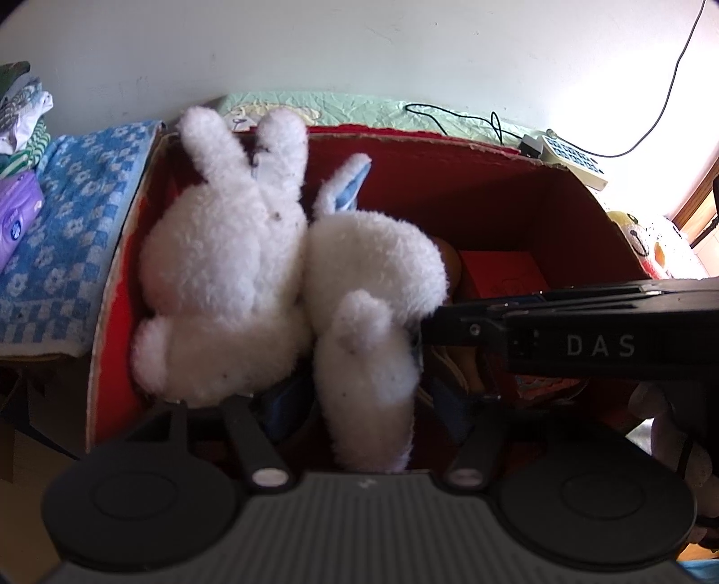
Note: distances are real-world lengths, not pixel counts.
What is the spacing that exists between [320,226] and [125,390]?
109 mm

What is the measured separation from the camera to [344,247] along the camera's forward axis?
14.1 cm

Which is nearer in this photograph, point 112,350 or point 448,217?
point 112,350

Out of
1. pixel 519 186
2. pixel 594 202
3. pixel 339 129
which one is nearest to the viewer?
pixel 339 129

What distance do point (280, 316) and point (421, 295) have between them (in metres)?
0.058

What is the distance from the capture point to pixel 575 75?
1.706 feet

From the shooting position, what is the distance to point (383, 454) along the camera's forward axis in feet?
0.410

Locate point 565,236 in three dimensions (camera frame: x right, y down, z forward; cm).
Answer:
(16.2, -5.2, 24.1)

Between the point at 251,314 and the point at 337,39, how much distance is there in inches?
21.71

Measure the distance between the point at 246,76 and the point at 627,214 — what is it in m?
0.639

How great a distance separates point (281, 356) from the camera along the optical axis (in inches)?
5.18

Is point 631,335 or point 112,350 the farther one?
point 112,350

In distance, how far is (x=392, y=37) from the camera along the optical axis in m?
0.454

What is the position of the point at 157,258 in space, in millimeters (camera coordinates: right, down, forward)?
(-82, -16, 110)

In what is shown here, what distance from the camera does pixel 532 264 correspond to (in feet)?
0.906

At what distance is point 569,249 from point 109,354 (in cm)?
29.9

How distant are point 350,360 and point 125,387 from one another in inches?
3.39

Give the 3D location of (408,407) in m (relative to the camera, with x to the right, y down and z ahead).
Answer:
(0.015, 0.043, 0.129)

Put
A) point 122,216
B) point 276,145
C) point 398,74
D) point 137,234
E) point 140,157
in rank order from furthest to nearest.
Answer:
point 398,74, point 140,157, point 122,216, point 276,145, point 137,234

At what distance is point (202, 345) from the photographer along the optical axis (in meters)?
0.113

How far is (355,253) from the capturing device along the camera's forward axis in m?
0.138

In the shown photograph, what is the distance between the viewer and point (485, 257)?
0.875ft

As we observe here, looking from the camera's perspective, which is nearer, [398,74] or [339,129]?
[339,129]
